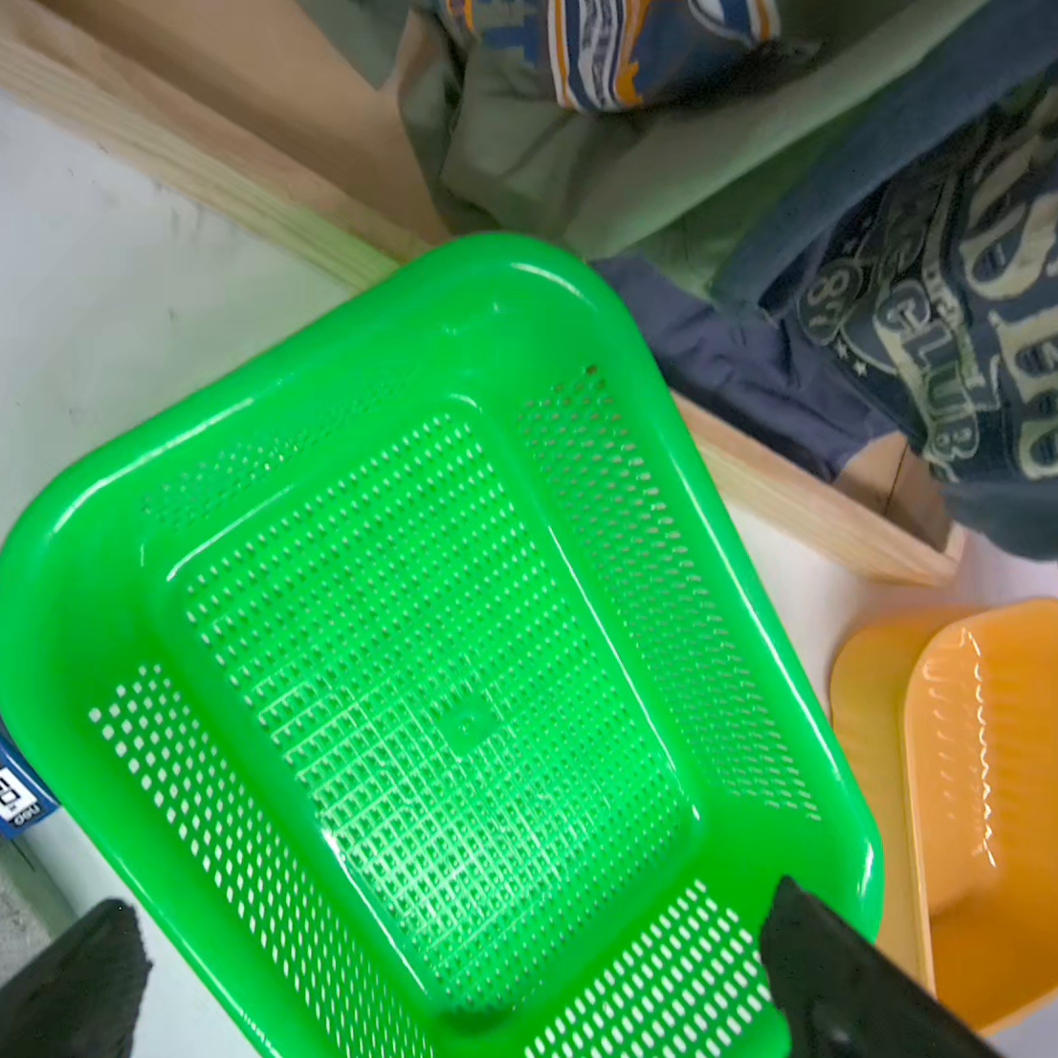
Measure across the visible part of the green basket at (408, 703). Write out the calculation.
Real size ≈ 26.2 cm
Edges: (170, 936), (760, 587)
Size in the image = √((760 − 170)² + (936 − 587)²) = 685 px
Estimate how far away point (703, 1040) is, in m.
0.318
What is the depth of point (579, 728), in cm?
37.0
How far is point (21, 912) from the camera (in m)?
0.261
